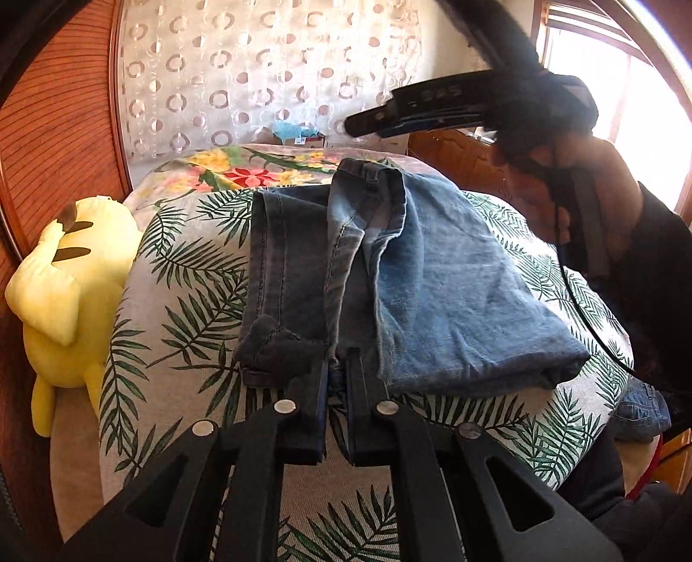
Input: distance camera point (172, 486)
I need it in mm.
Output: Approximately 45 millimeters
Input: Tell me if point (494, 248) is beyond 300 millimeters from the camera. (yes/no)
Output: No
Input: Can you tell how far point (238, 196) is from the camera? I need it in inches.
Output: Approximately 13 inches
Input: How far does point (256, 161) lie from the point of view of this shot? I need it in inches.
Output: Approximately 41 inches
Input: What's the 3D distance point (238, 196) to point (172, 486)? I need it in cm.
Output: Approximately 34 centimeters
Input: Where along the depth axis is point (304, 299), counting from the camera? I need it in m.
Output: Approximately 0.18 meters
